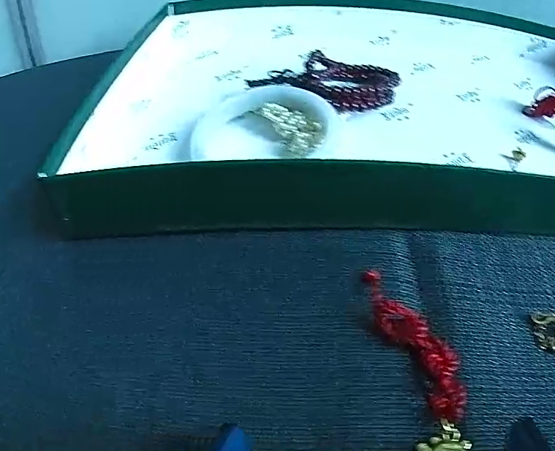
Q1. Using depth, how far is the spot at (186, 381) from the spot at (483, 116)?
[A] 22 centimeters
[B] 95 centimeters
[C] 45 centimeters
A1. A

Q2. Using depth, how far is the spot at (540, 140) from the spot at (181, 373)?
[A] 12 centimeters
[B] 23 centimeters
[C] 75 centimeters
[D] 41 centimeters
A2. B

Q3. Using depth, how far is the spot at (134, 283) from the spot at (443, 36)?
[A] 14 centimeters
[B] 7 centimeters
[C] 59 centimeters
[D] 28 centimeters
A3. D

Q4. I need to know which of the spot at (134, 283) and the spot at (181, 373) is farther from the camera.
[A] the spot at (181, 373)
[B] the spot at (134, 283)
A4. B

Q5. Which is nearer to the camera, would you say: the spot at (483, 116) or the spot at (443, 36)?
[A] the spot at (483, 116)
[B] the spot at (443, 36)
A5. A

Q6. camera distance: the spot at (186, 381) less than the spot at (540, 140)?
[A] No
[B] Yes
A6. B

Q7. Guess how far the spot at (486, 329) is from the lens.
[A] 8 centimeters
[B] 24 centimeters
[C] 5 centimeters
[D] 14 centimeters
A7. D

